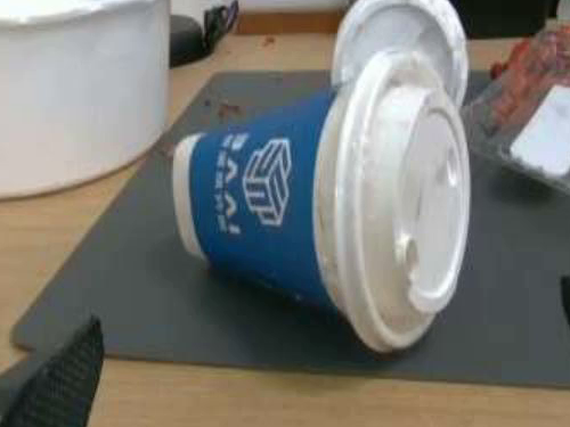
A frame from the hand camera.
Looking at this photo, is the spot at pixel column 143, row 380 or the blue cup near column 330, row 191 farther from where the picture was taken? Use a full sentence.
Checking the spot at pixel column 143, row 380 against the blue cup near column 330, row 191, the farther from the camera turns out to be the spot at pixel column 143, row 380.
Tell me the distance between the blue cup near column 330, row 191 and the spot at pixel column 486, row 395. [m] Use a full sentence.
A string stretched from the blue cup near column 330, row 191 to the spot at pixel column 486, row 395 would measure 0.088 m.
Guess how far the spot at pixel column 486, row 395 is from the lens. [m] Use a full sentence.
The distance from the camera to the spot at pixel column 486, row 395 is 0.214 m.
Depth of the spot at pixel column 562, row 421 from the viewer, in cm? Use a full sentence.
Along the camera's viewing axis, the spot at pixel column 562, row 421 is 20.1 cm out.
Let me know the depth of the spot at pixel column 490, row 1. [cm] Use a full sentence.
The z-distance from the camera to the spot at pixel column 490, row 1 is 68.0 cm.
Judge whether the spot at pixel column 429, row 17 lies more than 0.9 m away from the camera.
no
